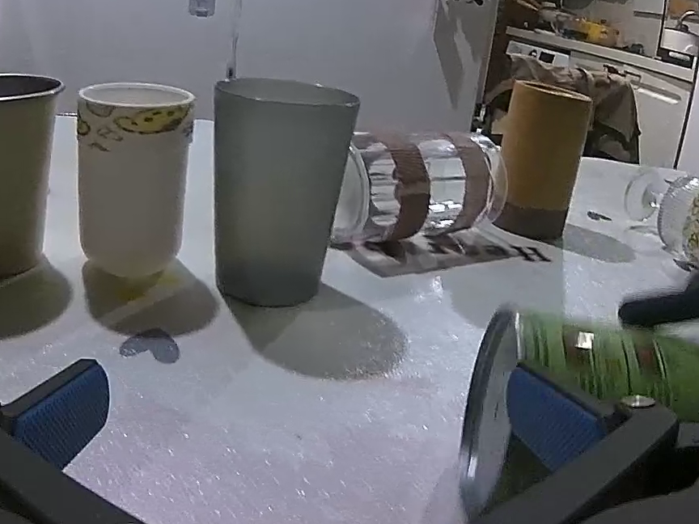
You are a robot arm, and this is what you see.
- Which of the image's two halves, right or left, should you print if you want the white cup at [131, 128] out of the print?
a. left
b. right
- b.
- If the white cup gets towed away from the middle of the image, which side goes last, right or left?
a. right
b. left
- a.
